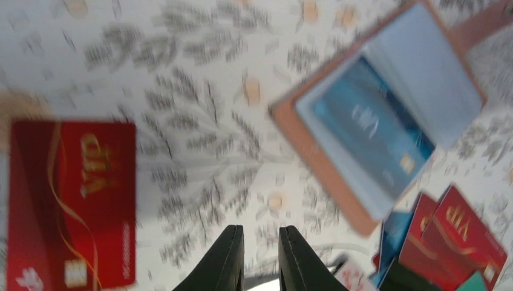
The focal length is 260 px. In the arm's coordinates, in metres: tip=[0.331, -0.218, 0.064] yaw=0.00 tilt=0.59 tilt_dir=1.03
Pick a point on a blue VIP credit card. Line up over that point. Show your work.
Blue VIP credit card: at (359, 108)
Where the gripper would land: (230, 211)
Gap right in the picture ≈ 0.081 m
Gap up in the picture ≈ 0.061 m
Picture right, in the arm's axes = (cos(yaw), sin(yaw)) = (cos(0.00), sin(0.00)) = (1.000, 0.000)
Picture up, in the arm's axes = (-sin(yaw), cos(yaw)) = (0.000, 1.000)
Move = gap right * picture right + gap up * picture up = 0.081 * (1.000, 0.000) + 0.061 * (0.000, 1.000) = (0.081, 0.061) m
Goal = tip + move = (0.331, -0.218) + (0.081, 0.061) = (0.412, -0.157) m
Length of the move = sqrt(0.081^2 + 0.061^2) = 0.101 m
Lined up before moving (within 0.02 m)? 0.101 >= 0.02, so no
